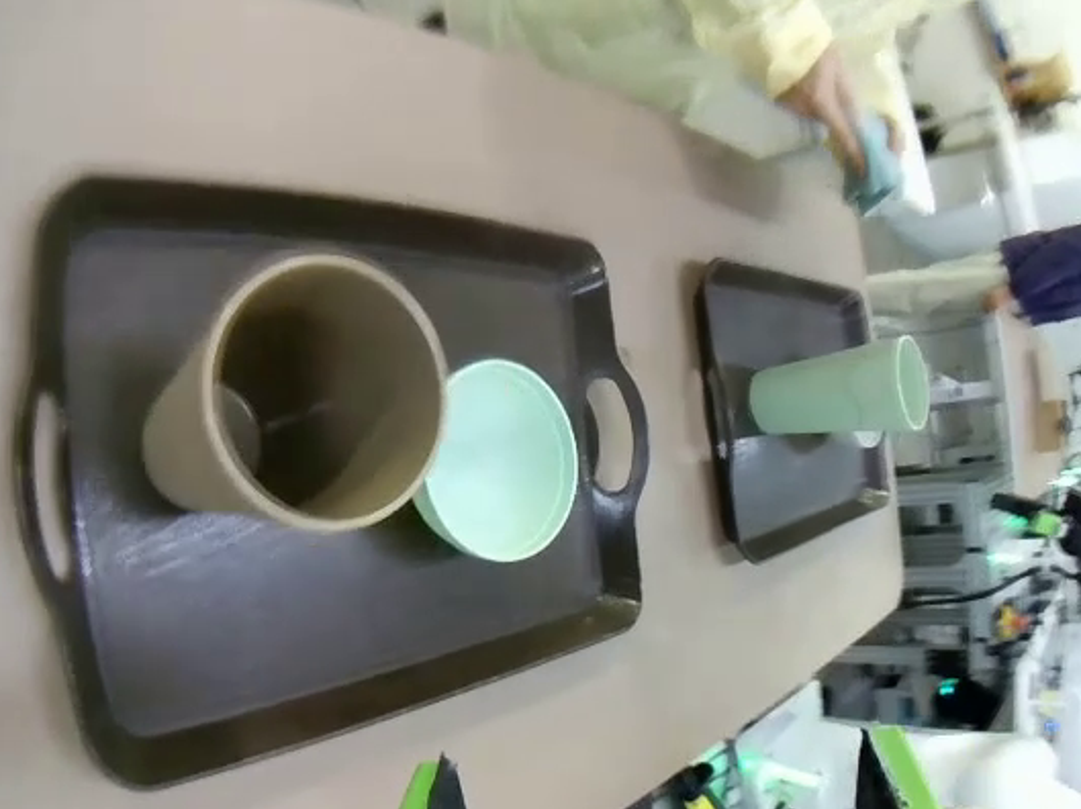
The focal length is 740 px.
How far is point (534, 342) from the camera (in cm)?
50.3
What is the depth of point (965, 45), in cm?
344.1
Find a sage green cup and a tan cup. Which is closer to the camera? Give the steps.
Sage green cup: pixel (840, 387), depth: about 65.2 cm
Tan cup: pixel (311, 387), depth: about 30.0 cm
Comparison: 30.0 < 65.2
Closer: tan cup
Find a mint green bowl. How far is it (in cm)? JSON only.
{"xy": [503, 464], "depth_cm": 41.7}
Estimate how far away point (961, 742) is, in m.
0.851
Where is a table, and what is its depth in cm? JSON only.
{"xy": [291, 92], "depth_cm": 35.8}
